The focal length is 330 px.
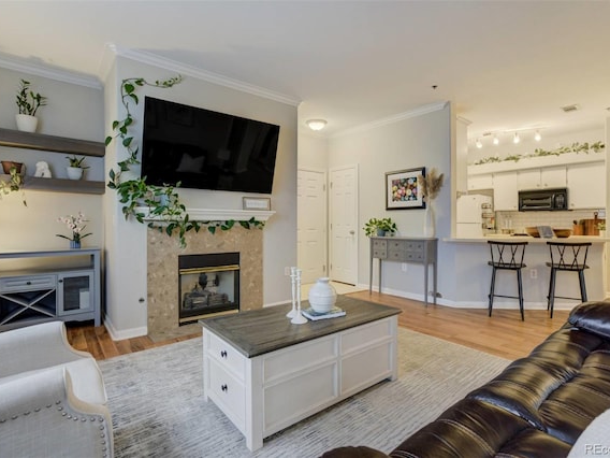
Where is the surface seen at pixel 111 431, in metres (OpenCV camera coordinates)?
(-0.71, 0.75, 1.21)

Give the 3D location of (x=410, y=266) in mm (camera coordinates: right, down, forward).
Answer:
(1620, 566, 4941)

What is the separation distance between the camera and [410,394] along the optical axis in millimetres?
2144

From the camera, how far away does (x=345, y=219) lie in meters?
5.98

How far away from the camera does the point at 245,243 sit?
3.94 meters

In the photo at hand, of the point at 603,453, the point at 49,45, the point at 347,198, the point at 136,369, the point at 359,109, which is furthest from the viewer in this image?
the point at 347,198

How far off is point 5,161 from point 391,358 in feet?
13.5

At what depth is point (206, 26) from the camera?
2.76 m

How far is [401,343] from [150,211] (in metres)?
2.71

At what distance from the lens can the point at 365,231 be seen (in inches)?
216

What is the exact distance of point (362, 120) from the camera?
5309mm

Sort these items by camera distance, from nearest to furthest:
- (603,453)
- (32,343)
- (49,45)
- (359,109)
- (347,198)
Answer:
(603,453) < (32,343) < (49,45) < (359,109) < (347,198)

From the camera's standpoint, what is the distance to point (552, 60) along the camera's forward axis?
3.28 m

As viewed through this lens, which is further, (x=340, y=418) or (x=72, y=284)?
(x=72, y=284)

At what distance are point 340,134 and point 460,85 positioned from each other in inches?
95.9

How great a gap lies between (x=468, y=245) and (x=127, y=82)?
4.48m

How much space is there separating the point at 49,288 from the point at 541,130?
7.53 m

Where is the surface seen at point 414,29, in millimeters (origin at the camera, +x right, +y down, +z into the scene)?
(939, -1710, 2777)

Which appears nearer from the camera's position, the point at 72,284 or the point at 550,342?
the point at 550,342

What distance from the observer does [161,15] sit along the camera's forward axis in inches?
103

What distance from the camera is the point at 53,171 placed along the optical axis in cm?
367

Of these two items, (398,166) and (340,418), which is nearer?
(340,418)

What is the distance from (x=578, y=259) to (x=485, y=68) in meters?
2.75
